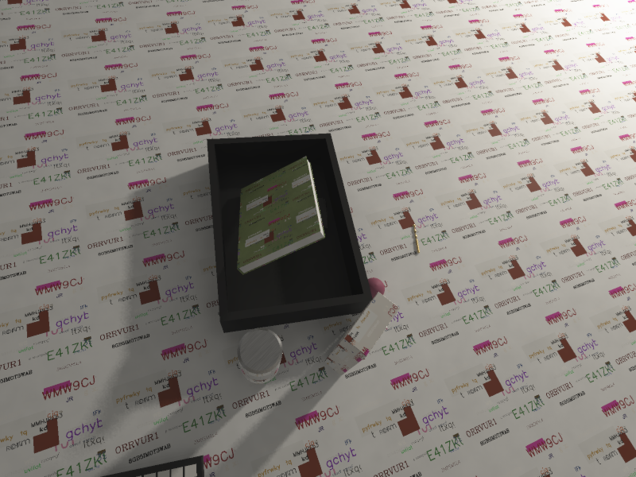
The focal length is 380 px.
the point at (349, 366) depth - 604mm.
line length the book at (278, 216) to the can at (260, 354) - 241mm.
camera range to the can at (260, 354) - 557mm.
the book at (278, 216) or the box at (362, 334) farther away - The book.
